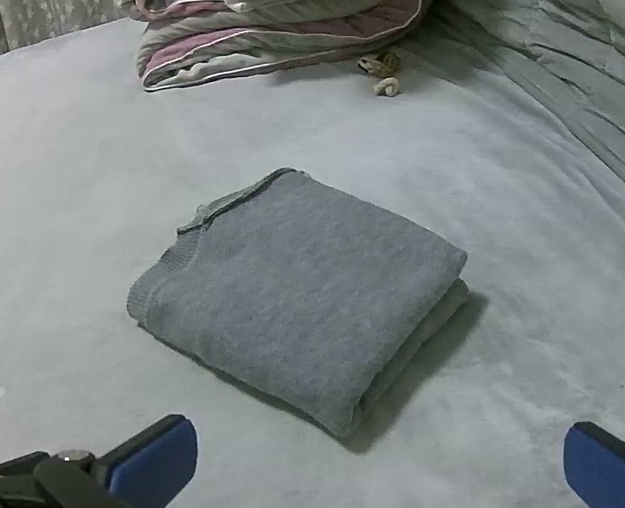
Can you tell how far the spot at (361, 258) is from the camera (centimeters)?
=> 35.8
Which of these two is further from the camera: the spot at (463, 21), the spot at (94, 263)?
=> spot at (463, 21)
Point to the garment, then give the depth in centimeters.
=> (298, 307), 33.4 centimetres
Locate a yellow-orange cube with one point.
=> Not visible.
